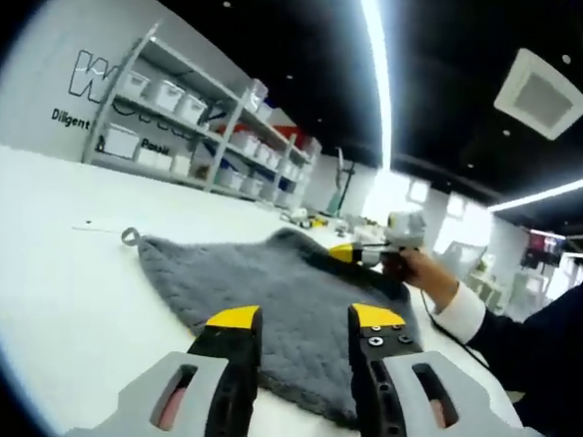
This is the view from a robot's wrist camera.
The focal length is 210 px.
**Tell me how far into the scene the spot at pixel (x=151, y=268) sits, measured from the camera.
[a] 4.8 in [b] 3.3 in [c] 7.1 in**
c

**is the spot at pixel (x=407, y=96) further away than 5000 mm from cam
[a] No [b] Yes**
a

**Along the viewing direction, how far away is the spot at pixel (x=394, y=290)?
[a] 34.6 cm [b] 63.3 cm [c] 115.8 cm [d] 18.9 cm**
a

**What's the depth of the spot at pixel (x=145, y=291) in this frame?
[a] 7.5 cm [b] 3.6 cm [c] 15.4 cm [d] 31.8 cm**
c

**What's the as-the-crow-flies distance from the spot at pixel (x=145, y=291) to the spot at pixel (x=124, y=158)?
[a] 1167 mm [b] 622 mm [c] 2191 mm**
c

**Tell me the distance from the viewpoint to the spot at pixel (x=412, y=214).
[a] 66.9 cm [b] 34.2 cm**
b

